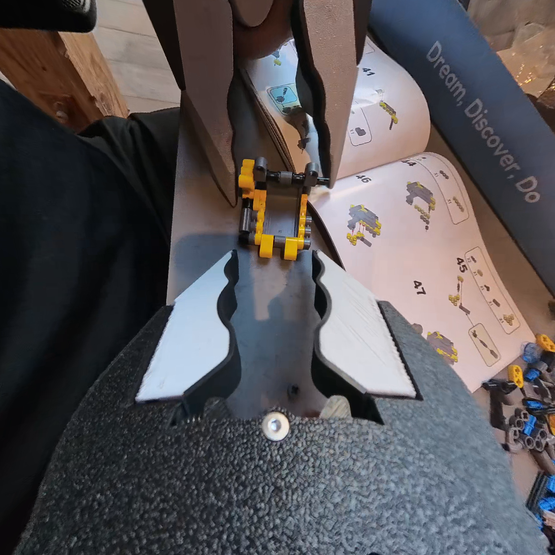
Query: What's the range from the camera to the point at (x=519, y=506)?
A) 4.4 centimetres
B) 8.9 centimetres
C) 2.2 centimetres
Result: A
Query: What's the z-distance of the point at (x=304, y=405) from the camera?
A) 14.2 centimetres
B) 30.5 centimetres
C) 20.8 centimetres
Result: A
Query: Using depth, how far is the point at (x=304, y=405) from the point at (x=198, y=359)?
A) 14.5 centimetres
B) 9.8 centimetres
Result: B
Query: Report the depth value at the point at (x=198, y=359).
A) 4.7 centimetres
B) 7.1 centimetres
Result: B
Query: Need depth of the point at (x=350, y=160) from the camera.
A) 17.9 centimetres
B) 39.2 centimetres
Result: A
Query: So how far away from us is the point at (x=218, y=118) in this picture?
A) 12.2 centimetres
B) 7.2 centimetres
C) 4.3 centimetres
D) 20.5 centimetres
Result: A
